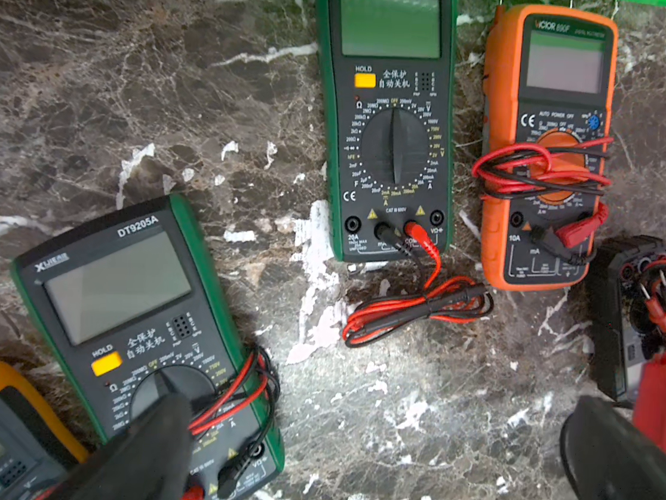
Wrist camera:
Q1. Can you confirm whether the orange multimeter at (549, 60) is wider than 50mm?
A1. yes

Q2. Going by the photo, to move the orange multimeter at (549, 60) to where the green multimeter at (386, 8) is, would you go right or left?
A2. left

